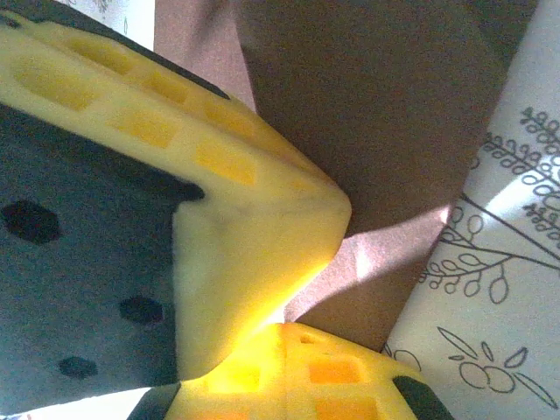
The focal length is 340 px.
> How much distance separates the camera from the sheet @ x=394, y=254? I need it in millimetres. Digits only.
66
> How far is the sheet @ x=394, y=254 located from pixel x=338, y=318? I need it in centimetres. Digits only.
2.3
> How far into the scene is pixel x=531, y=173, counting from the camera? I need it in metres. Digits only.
0.050
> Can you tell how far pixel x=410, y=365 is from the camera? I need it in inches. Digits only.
2.8
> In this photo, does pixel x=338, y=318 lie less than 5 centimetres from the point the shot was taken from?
no
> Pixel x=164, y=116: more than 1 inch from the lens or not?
yes
